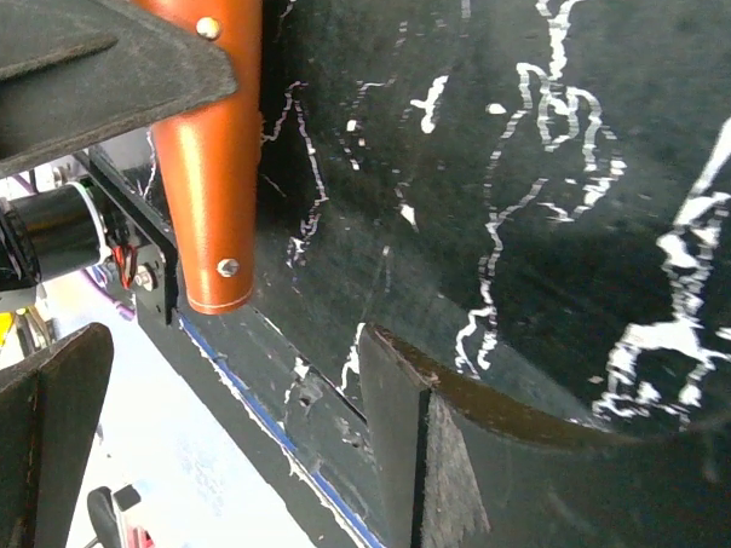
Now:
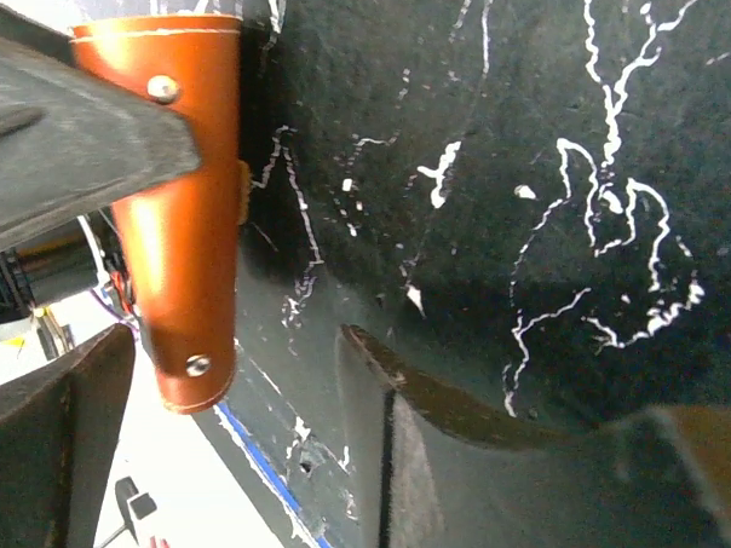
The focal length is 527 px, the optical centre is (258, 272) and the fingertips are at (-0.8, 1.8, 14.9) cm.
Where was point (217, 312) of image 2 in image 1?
[243, 228]
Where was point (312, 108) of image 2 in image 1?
[322, 63]
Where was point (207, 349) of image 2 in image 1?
[235, 255]
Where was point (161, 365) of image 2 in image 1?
[195, 269]
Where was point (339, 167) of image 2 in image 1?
[344, 111]
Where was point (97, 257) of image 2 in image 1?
[100, 232]
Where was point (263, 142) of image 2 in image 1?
[277, 97]
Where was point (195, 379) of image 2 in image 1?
[225, 280]
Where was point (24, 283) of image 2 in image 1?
[31, 255]
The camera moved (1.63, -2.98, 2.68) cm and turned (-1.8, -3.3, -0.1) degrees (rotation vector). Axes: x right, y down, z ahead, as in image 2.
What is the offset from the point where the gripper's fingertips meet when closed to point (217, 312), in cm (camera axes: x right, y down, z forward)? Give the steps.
In image 1: (243, 228)
Lens distortion: small
Without the rotation = (243, 228) rotated by (1.8, 3.3, 0.1) degrees = (273, 211)
Shift in y = 211 - 312 = -101 px
Pixels from centre = 211 - 272 = -61 px
Depth = (focal length * move down - pixels from centre * move ahead) / shift = (527 * (-2.98) - (-61) * 2.68) / (-101) = (-1570.46 - (-163.48)) / (-101) = -1406.98 / (-101) = 13.9 cm
Right of the camera = (x - centre x) * depth / focal length = (217 - 258) * 13.9 / 527 = -1.1 cm
Down from the camera = (y - centre y) * depth / focal length = (312 - 272) * 13.9 / 527 = 1.1 cm
Offset = (right, down, depth) - fingertips = (-1.1, 1.1, 13.9) - (-0.8, 1.8, 14.9) = (-0.3, -0.7, -1.0) cm
Is that point where the fingertips would close? maybe
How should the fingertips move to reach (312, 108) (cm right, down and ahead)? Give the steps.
In image 1: (322, 63)
Lens distortion: small
Without the rotation = (322, 63) rotated by (1.8, 3.3, 0.1) degrees = (355, 42)
Shift in y = 42 - 108 = -66 px
Pixels from centre = 42 - 272 = -230 px
Depth = (focal length * move down - pixels from centre * move ahead) / shift = (527 * (-2.98) - (-230) * 2.68) / (-66) = (-1570.46 - (-616.4)) / (-66) = -954.06 / (-66) = 14.5 cm
Right of the camera = (x - centre x) * depth / focal length = (312 - 258) * 14.5 / 527 = 1.5 cm
Down from the camera = (y - centre y) * depth / focal length = (108 - 272) * 14.5 / 527 = -4.5 cm
Offset = (right, down, depth) - fingertips = (1.5, -4.5, 14.5) - (-0.8, 1.8, 14.9) = (2.3, -6.3, -0.4) cm
Is that point where the fingertips would close? no
